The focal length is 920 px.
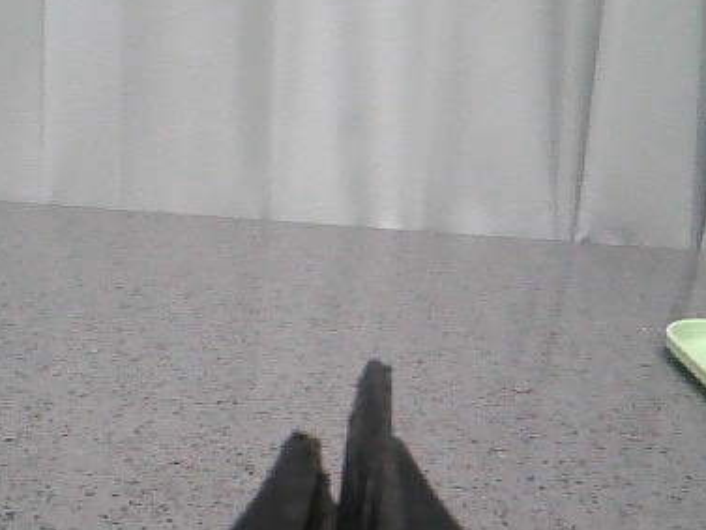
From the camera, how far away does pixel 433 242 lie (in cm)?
74.4

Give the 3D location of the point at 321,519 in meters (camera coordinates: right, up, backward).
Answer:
(-0.003, -0.028, -0.100)

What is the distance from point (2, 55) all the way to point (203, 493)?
517 millimetres

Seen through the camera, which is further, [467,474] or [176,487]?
[467,474]

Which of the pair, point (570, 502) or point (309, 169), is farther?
point (309, 169)

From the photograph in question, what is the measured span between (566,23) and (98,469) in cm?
55.2

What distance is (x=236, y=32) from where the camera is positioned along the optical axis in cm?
73.2

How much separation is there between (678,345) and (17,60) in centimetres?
53.9

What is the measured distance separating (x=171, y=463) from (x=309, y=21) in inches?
18.38

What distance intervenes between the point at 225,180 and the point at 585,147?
11.83 inches

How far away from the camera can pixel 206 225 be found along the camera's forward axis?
2.432 feet

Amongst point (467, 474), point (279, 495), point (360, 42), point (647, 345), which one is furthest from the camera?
point (360, 42)

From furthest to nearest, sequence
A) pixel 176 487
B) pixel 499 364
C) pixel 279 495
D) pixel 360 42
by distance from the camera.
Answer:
pixel 360 42 > pixel 499 364 > pixel 176 487 > pixel 279 495

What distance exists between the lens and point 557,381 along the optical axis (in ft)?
1.52

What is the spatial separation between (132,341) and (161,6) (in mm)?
349

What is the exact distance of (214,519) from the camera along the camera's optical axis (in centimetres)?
31.5

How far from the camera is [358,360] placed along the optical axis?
0.47m

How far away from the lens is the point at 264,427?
1.267ft

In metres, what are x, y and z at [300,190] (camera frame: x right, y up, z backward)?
(-0.044, 0.062, -0.769)

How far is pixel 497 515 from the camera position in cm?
33.2

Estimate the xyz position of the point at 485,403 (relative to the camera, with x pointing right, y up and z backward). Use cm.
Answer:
(6.3, -6.5, -43.0)

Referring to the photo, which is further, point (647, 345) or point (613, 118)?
point (613, 118)

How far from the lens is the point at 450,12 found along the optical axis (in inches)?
28.93
